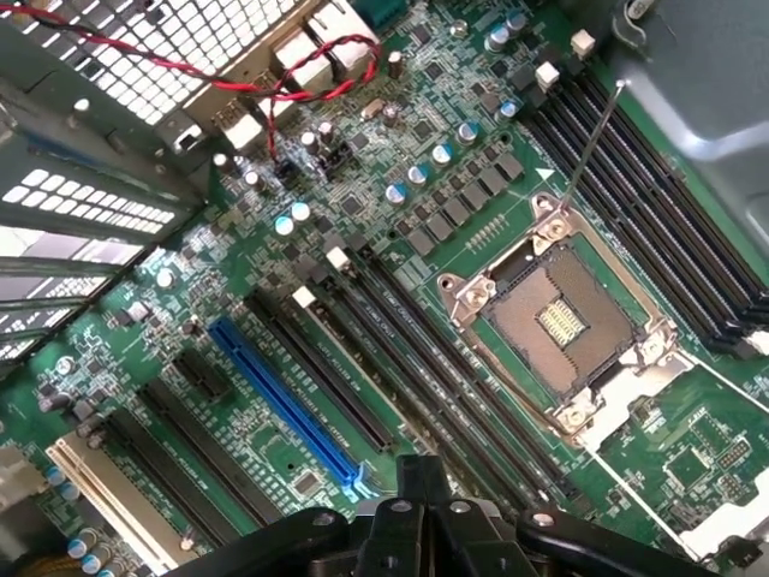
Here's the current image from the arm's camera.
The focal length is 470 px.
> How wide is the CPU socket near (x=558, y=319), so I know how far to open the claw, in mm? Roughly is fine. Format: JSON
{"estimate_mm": 79}
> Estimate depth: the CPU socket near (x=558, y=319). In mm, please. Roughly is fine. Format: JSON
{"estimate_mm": 214}
